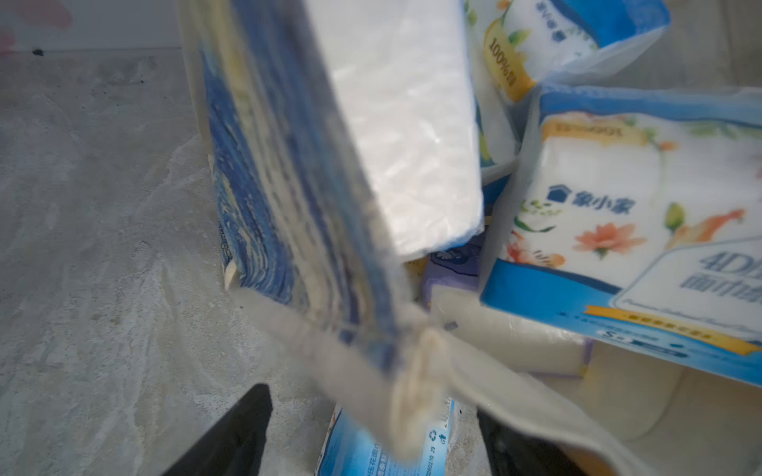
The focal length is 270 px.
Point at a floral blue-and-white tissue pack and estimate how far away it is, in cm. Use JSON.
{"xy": [625, 230], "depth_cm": 8.7}
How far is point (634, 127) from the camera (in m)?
0.09
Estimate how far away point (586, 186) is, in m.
0.08
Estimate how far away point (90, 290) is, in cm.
22.1
